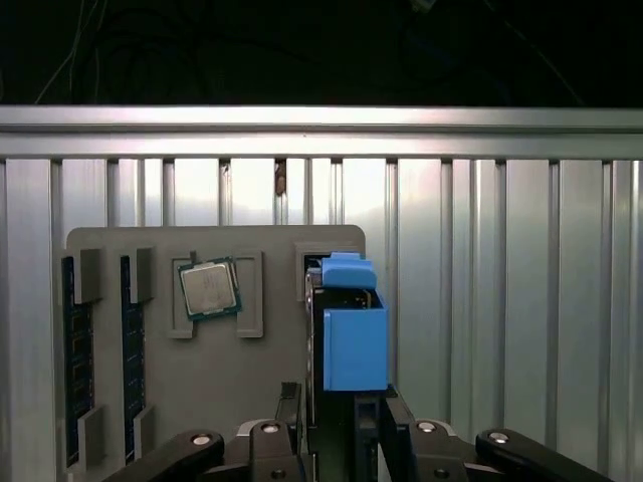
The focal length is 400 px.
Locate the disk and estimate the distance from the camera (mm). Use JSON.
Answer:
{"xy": [354, 336], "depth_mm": 114}

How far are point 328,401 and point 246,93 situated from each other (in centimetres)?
104.2

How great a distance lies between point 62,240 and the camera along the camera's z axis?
0.920ft

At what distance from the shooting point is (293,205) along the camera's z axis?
0.285 m

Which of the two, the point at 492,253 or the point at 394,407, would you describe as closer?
the point at 394,407

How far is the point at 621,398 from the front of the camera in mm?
293

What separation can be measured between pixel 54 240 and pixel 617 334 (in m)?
0.417

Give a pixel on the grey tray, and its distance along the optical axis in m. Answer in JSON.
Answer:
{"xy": [222, 393], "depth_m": 0.278}

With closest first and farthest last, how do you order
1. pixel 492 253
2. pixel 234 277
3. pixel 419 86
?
pixel 234 277 → pixel 492 253 → pixel 419 86

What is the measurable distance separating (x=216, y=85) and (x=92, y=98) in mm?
333

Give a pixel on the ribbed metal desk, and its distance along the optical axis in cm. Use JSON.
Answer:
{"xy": [502, 302], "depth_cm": 29.0}

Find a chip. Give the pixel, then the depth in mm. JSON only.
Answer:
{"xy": [209, 289], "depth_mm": 264}

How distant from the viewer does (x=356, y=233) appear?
0.278 meters

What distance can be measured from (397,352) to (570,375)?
0.131 m

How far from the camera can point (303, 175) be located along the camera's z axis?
28.5cm

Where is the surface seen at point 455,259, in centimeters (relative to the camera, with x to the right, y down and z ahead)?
(9.8, 0.9, 28.9)

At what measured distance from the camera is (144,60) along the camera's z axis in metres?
1.046

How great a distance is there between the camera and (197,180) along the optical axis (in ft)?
0.929

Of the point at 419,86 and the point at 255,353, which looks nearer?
the point at 255,353

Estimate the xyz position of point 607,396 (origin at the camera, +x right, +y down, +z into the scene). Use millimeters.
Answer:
(213, 112, 293)

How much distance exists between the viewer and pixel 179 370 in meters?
0.276
